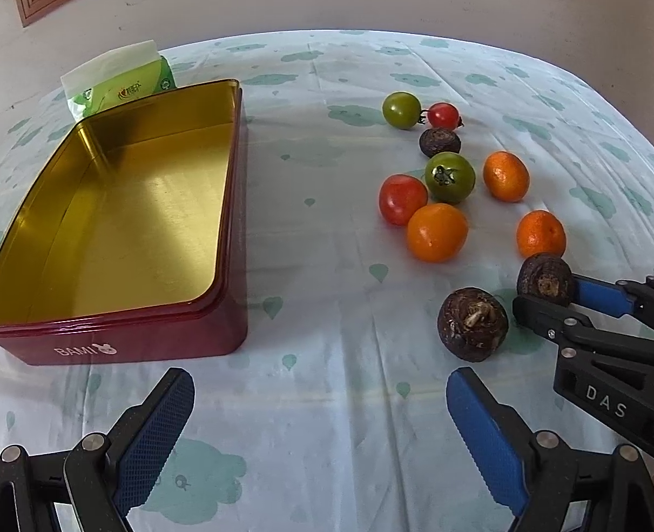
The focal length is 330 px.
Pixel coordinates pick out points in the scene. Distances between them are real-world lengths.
(1) dist the point at (189,380) to the point at (280,150)? Tell me briefly.
Solution: Around 216 mm, point to point.
(2) Let me know the depth of the point at (199,254). Tell me briefly.
Solution: I'd say 203 mm.
(3) From this vantage point, how far off is the point at (189,380)? Tell me briefly.
Solution: Maybe 104 mm.
(4) Depth to the point at (557,270), please. Tell me briefly.
Solution: Looks like 164 mm.
(5) How far does the point at (319,440) lie from the point of view of this shot? Tell me briefly.
Solution: The depth is 138 mm.
